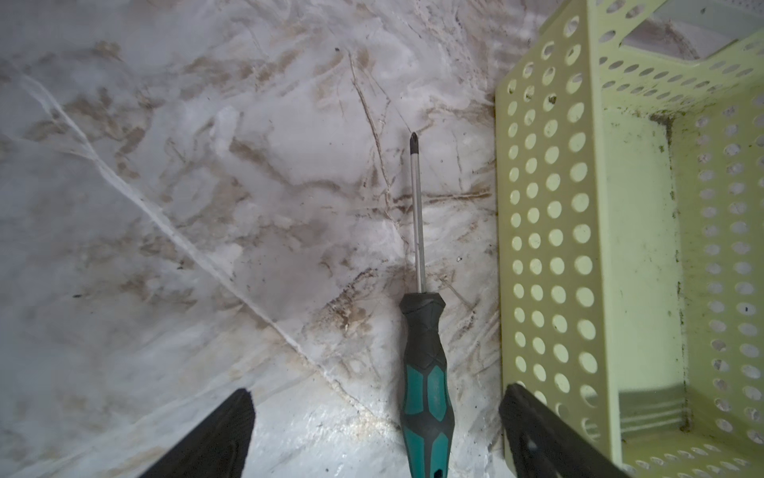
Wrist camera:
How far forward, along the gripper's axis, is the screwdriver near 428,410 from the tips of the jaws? That'd be 3.6 centimeters.
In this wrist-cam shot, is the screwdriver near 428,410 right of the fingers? yes
